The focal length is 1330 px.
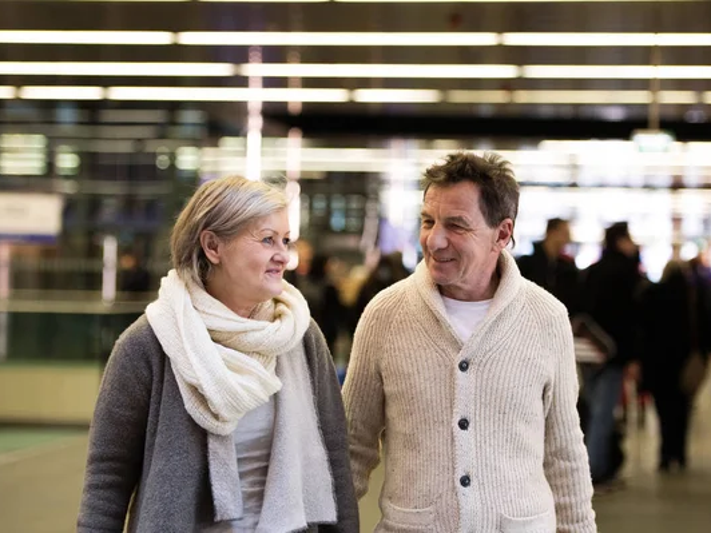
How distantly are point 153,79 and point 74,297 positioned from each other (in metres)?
2.48

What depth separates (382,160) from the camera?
2283 cm

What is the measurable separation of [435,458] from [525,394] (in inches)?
9.8

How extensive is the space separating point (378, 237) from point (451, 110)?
493 centimetres

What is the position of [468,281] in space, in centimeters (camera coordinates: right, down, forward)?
(25, 3, 297)

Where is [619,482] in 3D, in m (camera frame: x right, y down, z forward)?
(1.78, 1.46, 8.99)

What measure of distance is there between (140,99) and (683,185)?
15540mm

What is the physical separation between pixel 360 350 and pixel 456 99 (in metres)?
11.8

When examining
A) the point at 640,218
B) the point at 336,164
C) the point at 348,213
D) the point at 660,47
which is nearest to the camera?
the point at 660,47

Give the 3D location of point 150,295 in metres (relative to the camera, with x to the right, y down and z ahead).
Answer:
(-2.16, 0.31, 14.04)

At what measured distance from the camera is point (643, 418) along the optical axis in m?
13.1

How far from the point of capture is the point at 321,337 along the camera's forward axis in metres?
2.92

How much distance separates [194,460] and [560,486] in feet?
2.99

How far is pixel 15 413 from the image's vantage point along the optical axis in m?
12.1

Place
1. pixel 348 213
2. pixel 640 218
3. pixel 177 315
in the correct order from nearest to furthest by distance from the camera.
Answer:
pixel 177 315, pixel 348 213, pixel 640 218

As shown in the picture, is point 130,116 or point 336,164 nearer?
point 130,116

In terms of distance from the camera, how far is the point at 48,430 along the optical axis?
12003 mm

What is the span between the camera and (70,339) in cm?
1225

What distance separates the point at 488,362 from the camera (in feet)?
9.55

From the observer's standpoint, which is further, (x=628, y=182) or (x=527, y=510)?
(x=628, y=182)

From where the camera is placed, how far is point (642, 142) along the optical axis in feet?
40.0

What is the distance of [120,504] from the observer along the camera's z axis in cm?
263

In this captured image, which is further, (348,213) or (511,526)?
(348,213)
